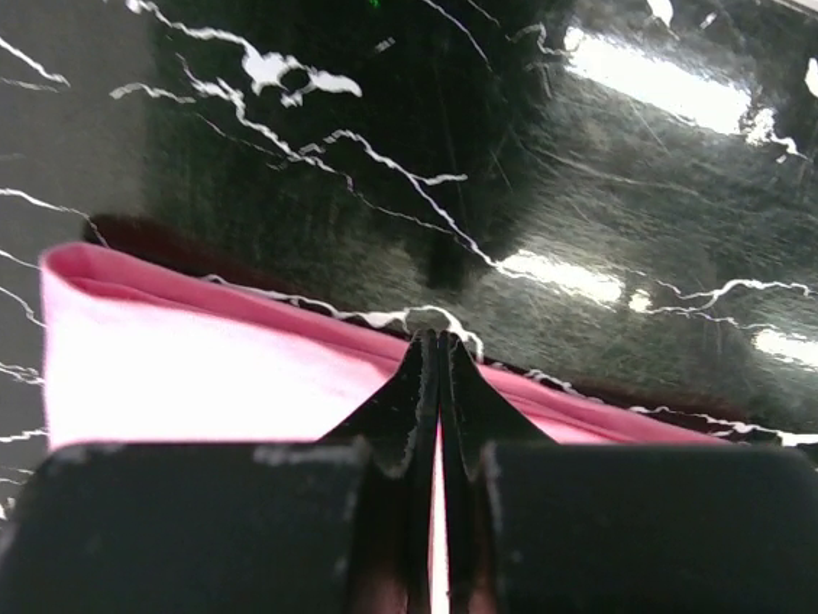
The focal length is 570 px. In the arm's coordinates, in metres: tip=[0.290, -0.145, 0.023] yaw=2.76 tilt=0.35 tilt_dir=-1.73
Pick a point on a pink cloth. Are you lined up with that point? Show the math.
Pink cloth: at (159, 354)
Where the gripper would land: (442, 315)
Gap right in the image ≈ -0.077 m
Gap up in the image ≈ -0.006 m
Image right, in the arm's axes = (cos(yaw), sin(yaw)) = (cos(2.76), sin(2.76)) = (-0.928, 0.372)
Image up, in the arm's axes = (-sin(yaw), cos(yaw)) = (-0.372, -0.928)
Move = gap right · image right + gap up · image up = -0.077 · (-0.928, 0.372) + (-0.006) · (-0.372, -0.928) = (0.074, -0.023) m
Goal = tip + move = (0.290, -0.145) + (0.074, -0.023) = (0.364, -0.168) m
Distance to move = √(0.074² + (-0.023)²) = 0.077 m
Lined up (within 0.02 m)? 0.077 ≥ 0.02, so no
